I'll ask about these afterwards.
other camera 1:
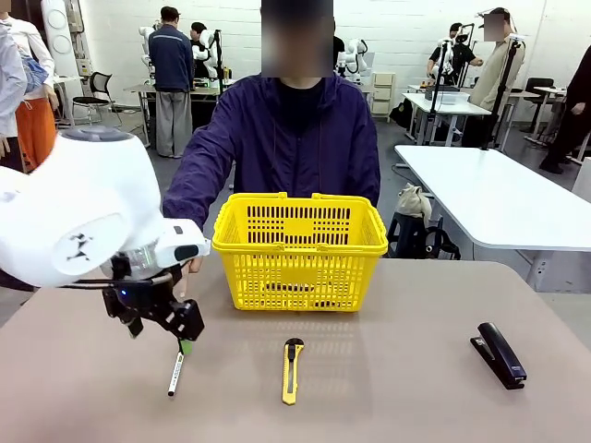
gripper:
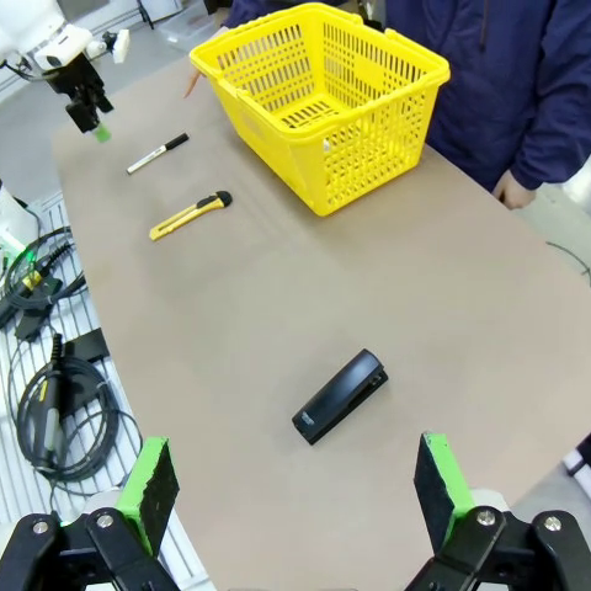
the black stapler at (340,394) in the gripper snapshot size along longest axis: 11.3 cm.
